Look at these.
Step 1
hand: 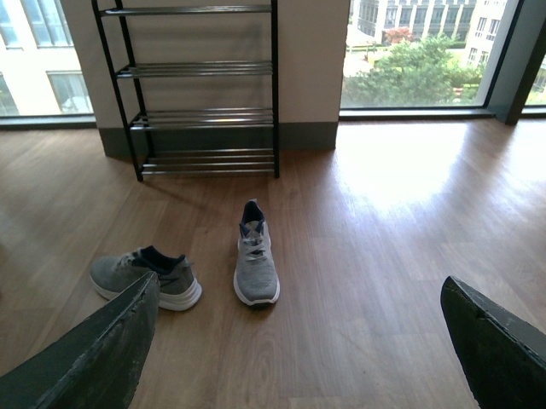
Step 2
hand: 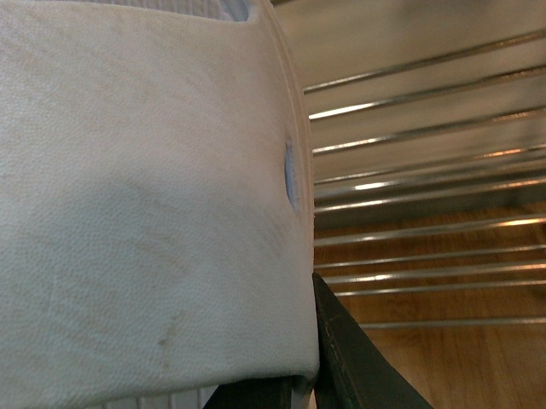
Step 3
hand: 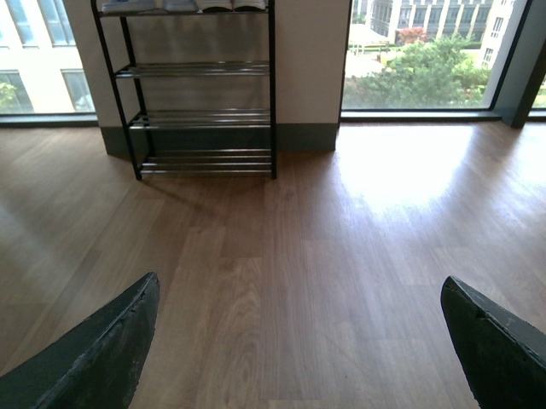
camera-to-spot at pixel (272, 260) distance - 860 mm
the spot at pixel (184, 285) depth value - 790 mm
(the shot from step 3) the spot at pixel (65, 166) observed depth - 1329 mm
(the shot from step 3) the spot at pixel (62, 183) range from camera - 1213 mm
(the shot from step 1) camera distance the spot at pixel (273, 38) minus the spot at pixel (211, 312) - 323 mm
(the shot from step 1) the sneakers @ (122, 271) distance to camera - 726 mm
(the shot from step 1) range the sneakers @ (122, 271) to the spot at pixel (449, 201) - 973 mm
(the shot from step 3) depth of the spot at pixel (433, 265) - 839 mm
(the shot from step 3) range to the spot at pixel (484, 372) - 81 mm
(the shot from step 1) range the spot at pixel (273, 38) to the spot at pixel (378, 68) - 827 mm
